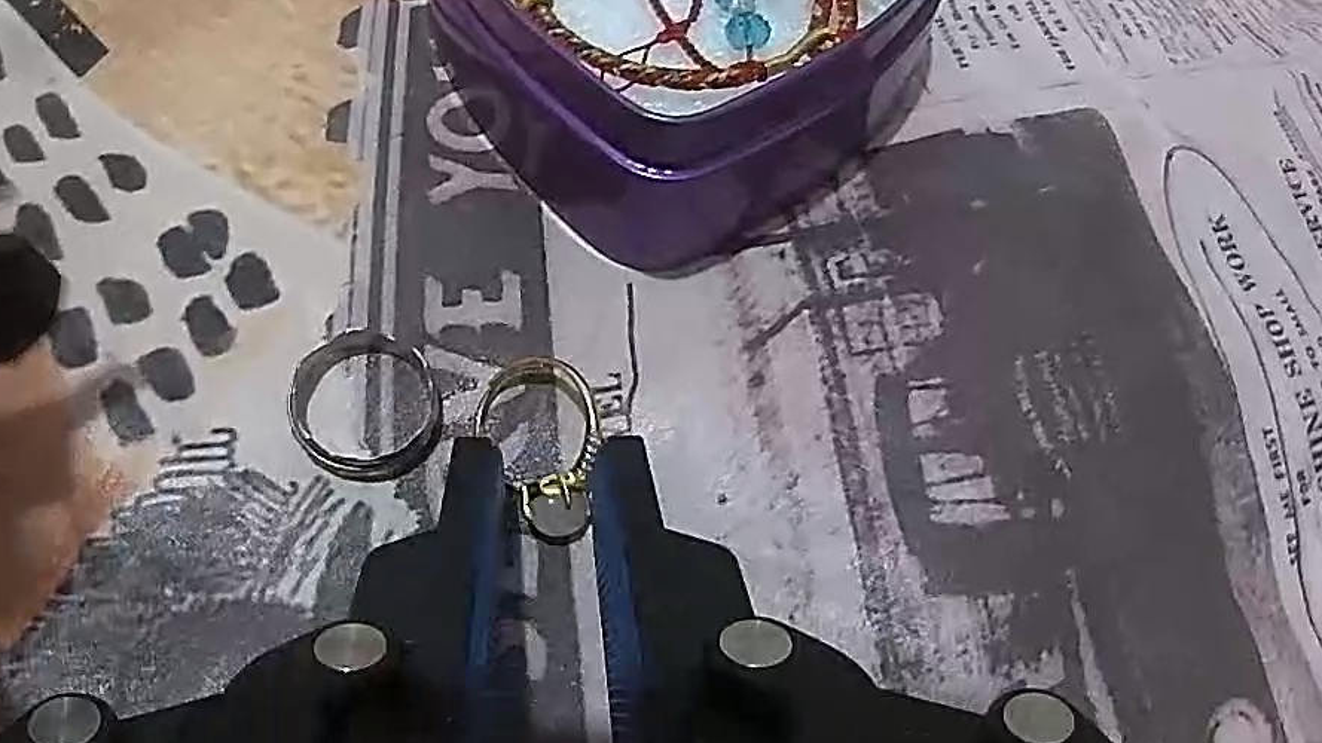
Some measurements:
[request] Suppose the image is cut down the middle and the two halves trade places. Would the jewelry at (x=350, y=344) then sit in the right-hand half?
[reply] yes
[request] Imagine arms parked at each side of the frame. Which arm, right or left, would need to stretch less to reach the jewelry?
[reply] left
